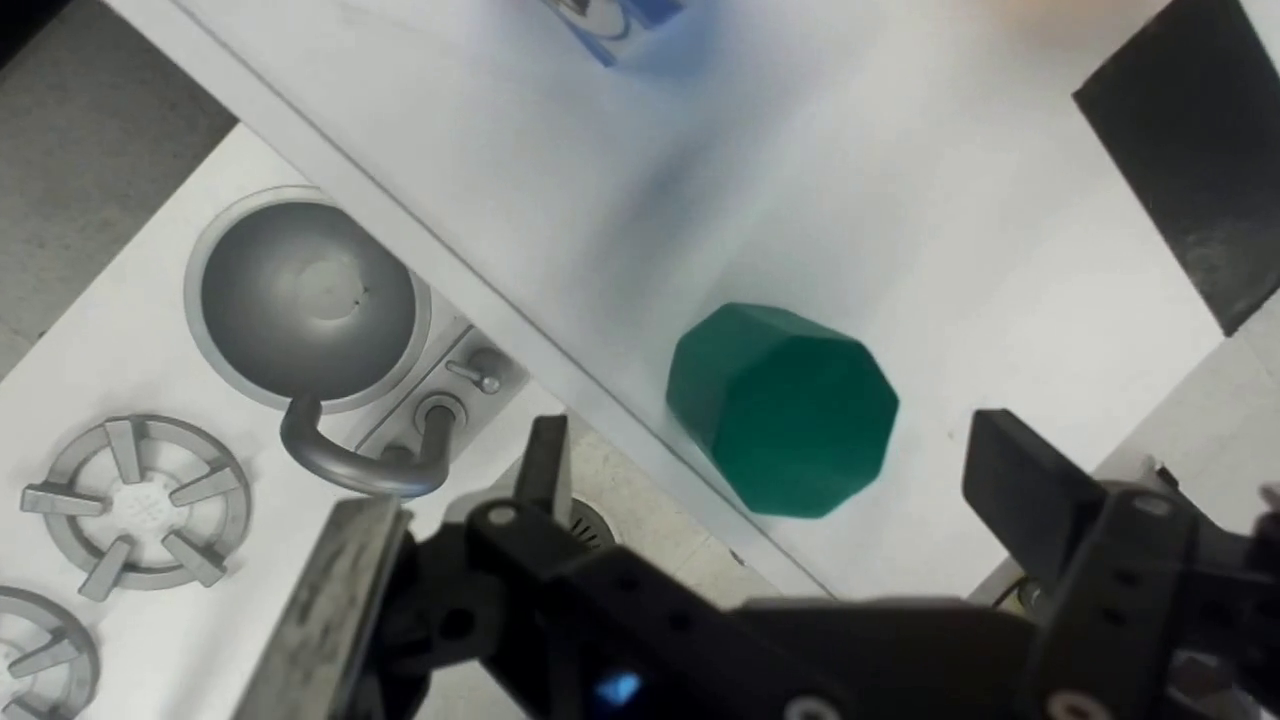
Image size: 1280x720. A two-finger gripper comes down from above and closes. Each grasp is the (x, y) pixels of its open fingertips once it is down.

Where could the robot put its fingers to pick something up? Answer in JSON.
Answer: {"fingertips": [[673, 485], [842, 287]]}

